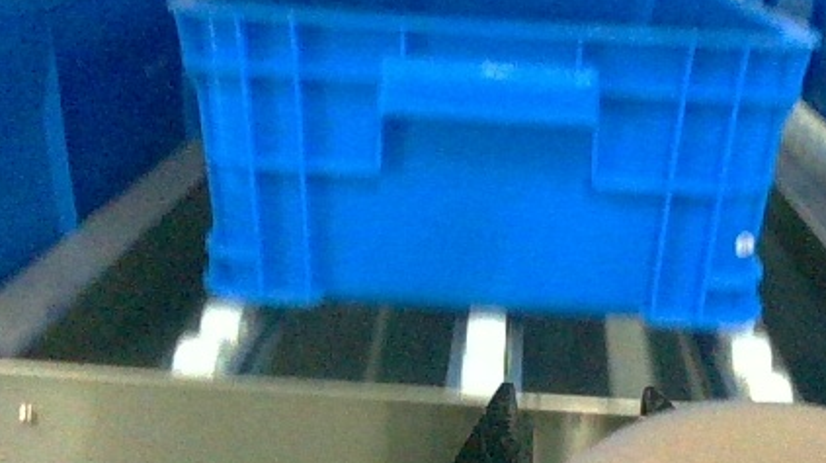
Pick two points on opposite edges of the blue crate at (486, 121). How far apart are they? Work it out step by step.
Physical size: about 28.6 cm
Endpoints: (202, 107), (778, 136)
Apparent size = sqrt((778 - 202)^2 + (136 - 107)^2) = 577 px
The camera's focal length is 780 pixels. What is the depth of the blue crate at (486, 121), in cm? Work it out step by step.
Distance = focal length * physical size / apparent size = 780 * 28.6 / 577 = 38.7 cm
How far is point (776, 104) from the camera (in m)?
0.380
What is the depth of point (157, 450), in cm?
34.6
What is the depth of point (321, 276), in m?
0.420
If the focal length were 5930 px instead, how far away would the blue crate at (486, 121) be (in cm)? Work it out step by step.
Distance = focal length * physical size / apparent size = 5930 * 28.6 / 577 = 293.9 cm
